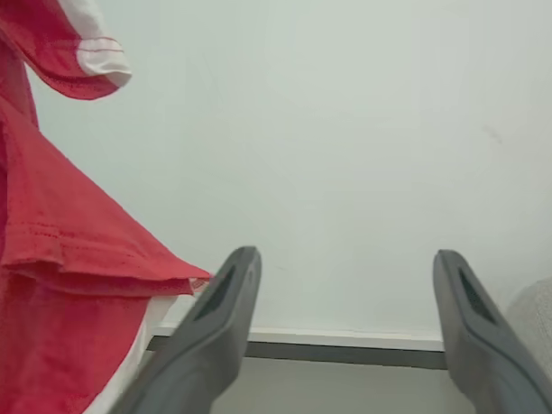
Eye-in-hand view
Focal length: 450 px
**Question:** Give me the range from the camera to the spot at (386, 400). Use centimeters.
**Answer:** 73.8 centimeters

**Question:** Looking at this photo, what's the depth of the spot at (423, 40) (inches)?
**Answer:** 24.0 inches

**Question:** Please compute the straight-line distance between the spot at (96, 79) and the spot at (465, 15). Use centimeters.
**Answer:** 53.7 centimeters

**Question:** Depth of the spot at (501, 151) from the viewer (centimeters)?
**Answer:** 62.3 centimeters

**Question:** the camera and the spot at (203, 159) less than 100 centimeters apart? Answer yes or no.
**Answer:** yes

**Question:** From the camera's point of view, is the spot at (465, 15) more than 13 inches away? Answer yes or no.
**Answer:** yes

